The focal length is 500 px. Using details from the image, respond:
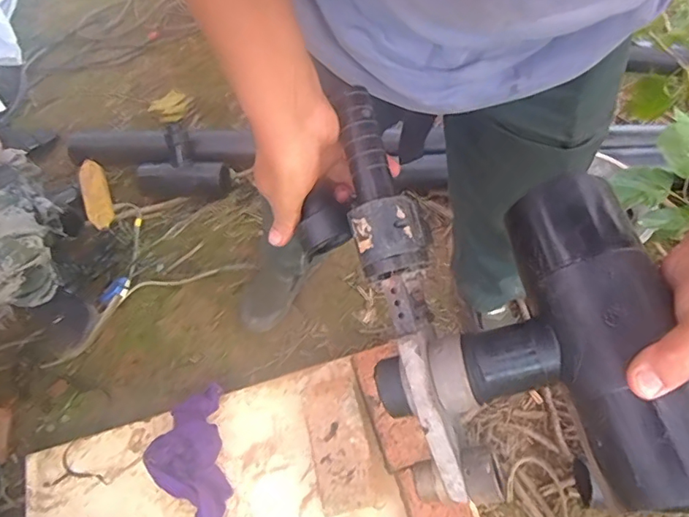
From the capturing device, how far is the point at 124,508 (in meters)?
0.907

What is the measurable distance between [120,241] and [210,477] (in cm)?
60.4

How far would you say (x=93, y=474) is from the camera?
932 millimetres

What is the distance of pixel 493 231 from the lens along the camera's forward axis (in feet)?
2.205

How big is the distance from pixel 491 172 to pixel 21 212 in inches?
30.30

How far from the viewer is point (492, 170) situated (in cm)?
61.7

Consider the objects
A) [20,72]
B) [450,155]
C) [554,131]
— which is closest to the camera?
[554,131]

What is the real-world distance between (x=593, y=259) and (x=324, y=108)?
23.0 centimetres

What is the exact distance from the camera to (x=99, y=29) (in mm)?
1594

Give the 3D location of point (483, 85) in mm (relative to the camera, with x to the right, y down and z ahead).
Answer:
(127, -158, 459)

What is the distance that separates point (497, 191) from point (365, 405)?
0.529m

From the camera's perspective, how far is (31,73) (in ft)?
4.840

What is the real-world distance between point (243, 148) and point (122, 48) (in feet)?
1.929

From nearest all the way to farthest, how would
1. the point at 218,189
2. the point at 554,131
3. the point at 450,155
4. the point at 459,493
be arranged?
the point at 459,493 < the point at 554,131 < the point at 450,155 < the point at 218,189

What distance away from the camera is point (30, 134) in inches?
53.29

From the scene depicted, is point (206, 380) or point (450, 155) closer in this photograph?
point (450, 155)

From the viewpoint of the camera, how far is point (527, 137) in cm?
57.1

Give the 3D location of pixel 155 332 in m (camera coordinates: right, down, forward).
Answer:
(-0.414, 0.161, 1.103)

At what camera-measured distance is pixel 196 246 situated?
1233mm

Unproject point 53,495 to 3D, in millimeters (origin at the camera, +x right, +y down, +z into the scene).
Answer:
(-524, 426, 913)

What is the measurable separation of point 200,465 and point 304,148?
74.4 centimetres

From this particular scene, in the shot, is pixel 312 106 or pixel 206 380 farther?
pixel 206 380

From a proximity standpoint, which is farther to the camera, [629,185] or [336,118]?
[629,185]
